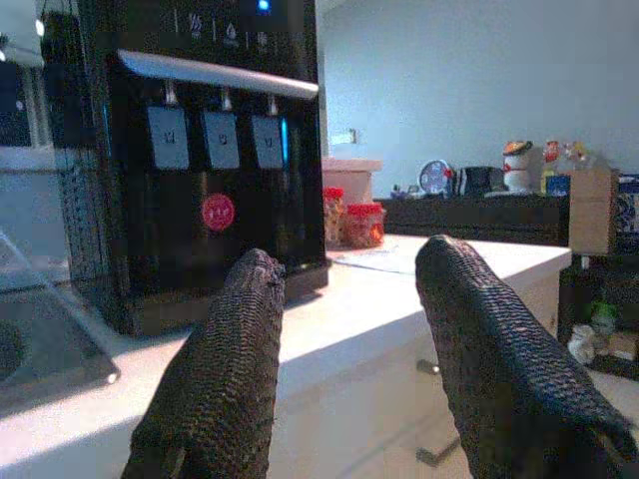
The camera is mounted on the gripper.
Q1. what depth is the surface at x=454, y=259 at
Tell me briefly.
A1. It's about 8.7 centimeters away.

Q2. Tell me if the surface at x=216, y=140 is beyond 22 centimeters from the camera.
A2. yes

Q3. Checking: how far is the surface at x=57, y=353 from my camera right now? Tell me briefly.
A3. 37.5 centimeters from the camera.

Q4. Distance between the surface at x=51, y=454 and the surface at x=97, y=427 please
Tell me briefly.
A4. It comes to 2.5 centimeters.

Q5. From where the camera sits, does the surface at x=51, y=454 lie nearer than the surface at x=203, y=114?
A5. yes

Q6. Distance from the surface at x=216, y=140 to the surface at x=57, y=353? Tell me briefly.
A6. About 27.5 centimeters, straight-line.

